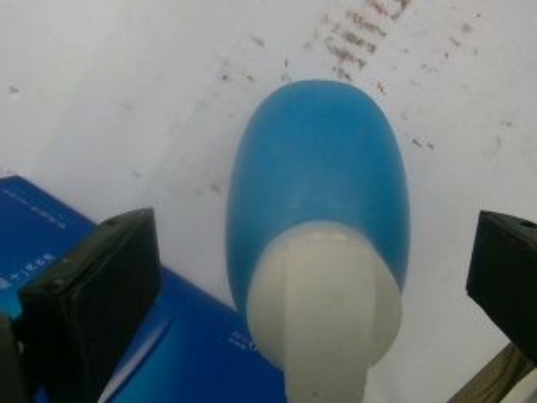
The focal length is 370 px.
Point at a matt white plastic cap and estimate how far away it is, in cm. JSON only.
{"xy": [324, 293], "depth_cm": 7.0}
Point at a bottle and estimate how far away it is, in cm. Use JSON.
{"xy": [318, 235], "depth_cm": 7.8}
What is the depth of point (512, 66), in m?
0.237
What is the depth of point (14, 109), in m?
0.259
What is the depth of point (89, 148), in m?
0.263
